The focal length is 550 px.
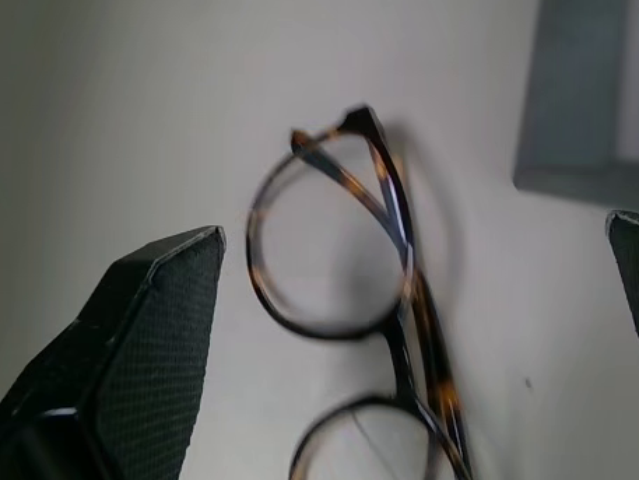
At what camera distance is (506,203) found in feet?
0.554

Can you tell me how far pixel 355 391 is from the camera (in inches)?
6.24

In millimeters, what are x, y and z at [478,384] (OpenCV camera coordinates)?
(46, 42, 159)

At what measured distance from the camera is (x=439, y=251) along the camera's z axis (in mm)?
166

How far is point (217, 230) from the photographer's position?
10.3 cm

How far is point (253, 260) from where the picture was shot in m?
0.160

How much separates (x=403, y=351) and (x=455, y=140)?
6.9 cm

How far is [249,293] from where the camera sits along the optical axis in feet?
0.532

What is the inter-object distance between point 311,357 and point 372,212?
0.045 meters

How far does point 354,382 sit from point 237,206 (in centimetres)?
6.1

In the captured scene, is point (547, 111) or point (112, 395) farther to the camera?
point (547, 111)

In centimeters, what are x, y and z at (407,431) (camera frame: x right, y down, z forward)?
(2.5, 5.4, 15.7)

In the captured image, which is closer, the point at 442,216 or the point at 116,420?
the point at 116,420

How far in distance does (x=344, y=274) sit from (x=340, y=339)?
0.065 feet

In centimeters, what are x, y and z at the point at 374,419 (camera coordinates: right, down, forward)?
(1.6, 5.0, 15.7)

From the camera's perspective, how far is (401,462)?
0.155 metres

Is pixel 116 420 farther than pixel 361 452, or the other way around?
pixel 361 452

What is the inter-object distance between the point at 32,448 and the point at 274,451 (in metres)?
0.104

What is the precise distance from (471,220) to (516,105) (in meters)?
0.042

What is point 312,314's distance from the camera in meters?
0.162

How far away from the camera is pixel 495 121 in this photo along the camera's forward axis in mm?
174
